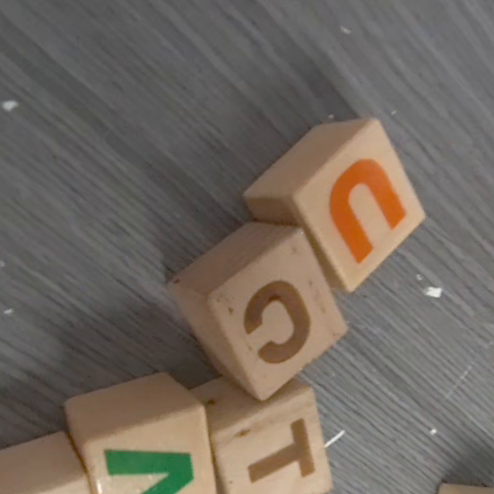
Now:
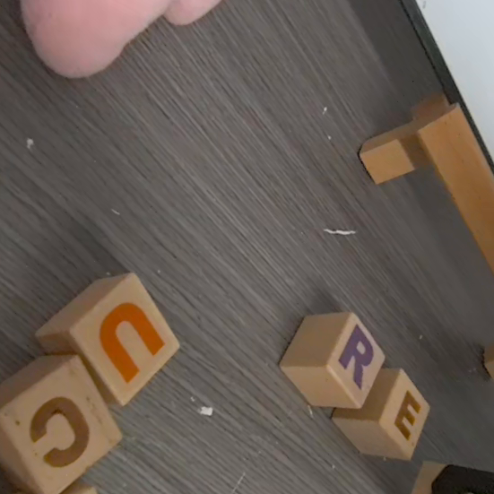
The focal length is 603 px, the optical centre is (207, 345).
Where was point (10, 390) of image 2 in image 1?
[220, 267]
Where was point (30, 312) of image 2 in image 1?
[237, 166]
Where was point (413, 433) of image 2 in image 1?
out of view
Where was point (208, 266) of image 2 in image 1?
[456, 103]
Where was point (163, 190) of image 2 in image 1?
out of view
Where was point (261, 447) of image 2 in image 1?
out of view
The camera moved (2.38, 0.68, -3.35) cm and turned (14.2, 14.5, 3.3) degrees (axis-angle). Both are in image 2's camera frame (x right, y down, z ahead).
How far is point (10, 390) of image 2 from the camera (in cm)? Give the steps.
Match in image 1: (220, 267)
Lens distortion: small, but non-square pixels can throw off triangulation
Estimated depth ≈ 17.7 cm
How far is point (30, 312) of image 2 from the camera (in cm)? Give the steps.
Match in image 1: (237, 166)
Lens distortion: small, but non-square pixels can throw off triangulation
Estimated depth ≈ 20.1 cm
